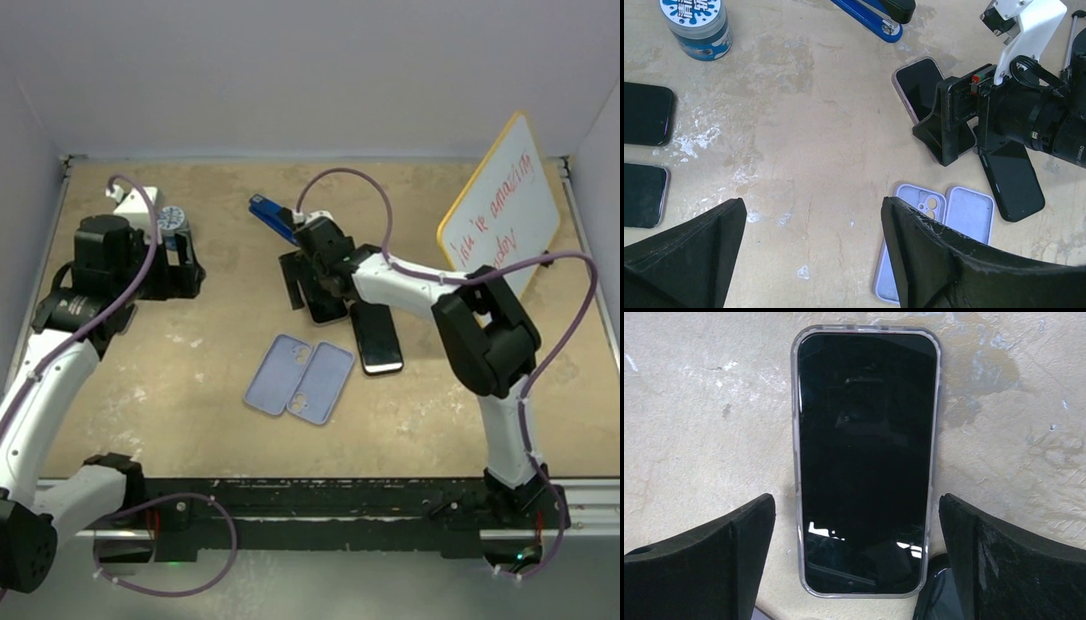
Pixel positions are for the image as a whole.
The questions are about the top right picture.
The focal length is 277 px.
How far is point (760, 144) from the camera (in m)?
0.344
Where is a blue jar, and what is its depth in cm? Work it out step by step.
Position in the image: (695, 26)
Edges: (670, 30), (729, 30)
Size in the image = 729 - 670 = 59 px
Real size: about 6.0 cm
Depth = focal length * real size / size in the image = 277 * 6.0 / 59 = 28.2 cm
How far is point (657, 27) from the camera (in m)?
0.335
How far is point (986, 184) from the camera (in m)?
0.406
